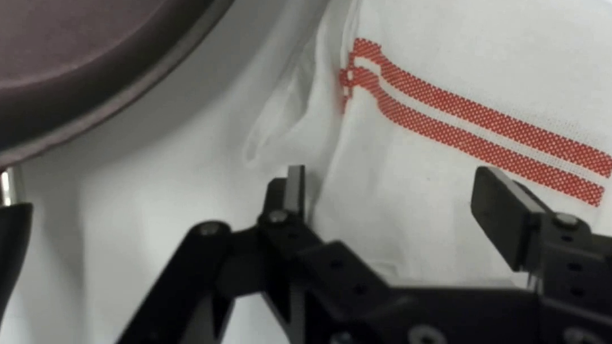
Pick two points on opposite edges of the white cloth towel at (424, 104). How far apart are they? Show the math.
Physical span ≈ 16.9 cm
Opposite edges: (305, 49), (605, 187)
Span in the image = sqrt((605 - 305)^2 + (187 - 49)^2) = 330 px
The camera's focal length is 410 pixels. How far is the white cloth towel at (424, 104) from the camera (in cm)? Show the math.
Distance from the camera = focal length * physical span / span in the image = 410 * 16.9 / 330 = 21.0 cm
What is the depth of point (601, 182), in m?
0.211
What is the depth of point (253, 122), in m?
0.210
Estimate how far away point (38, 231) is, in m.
0.205
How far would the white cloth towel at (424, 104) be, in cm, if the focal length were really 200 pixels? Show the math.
Distance from the camera = focal length * physical span / span in the image = 200 * 16.9 / 330 = 10.2 cm
